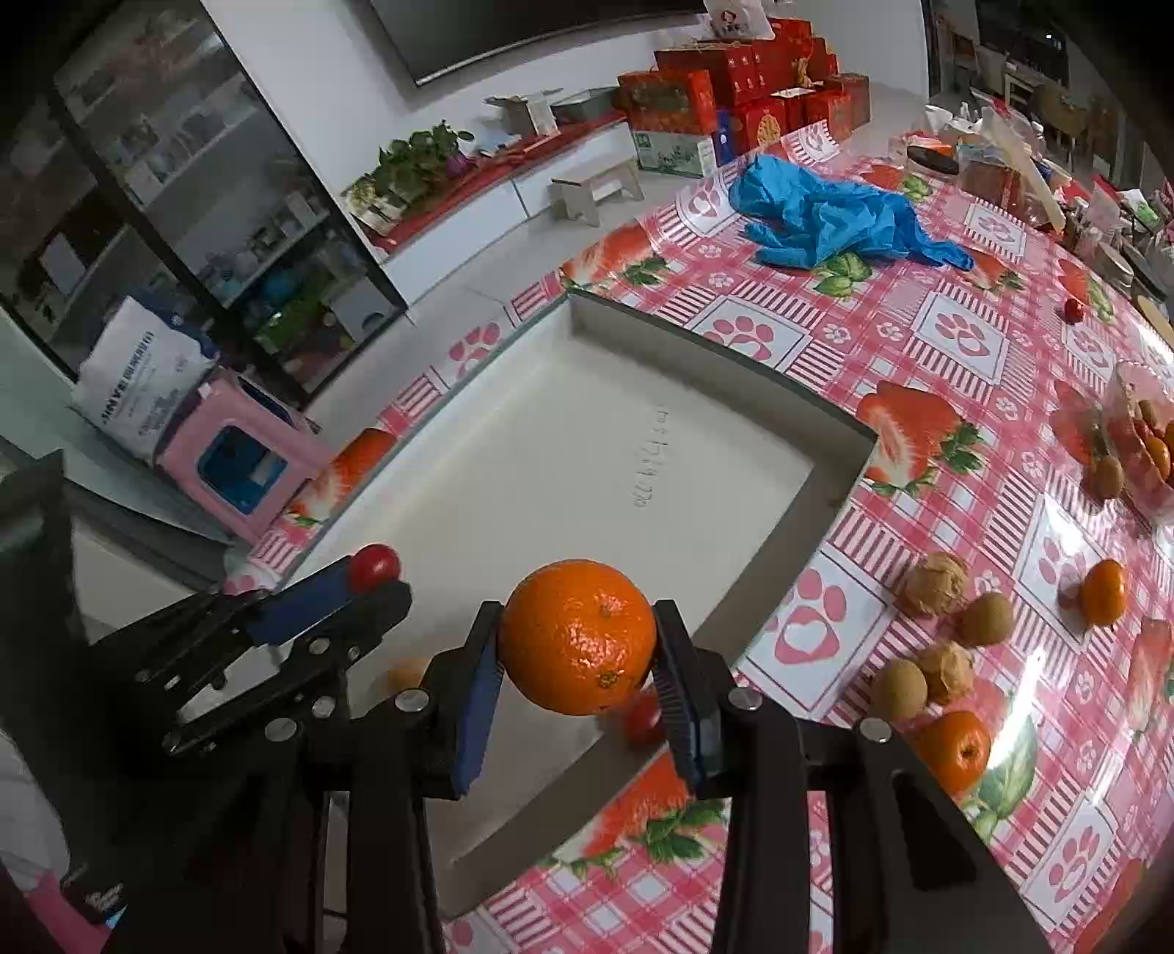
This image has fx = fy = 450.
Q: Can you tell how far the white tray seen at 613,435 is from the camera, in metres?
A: About 0.246 metres.
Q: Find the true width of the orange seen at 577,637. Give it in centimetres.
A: About 3.6 centimetres.
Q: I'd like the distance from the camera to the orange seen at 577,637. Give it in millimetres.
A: About 95 millimetres.
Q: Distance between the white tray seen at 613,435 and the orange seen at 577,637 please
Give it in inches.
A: About 6.5 inches.
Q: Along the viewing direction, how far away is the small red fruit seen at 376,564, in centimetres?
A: About 16.0 centimetres.
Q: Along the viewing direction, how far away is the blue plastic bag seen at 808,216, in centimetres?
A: About 27.3 centimetres.
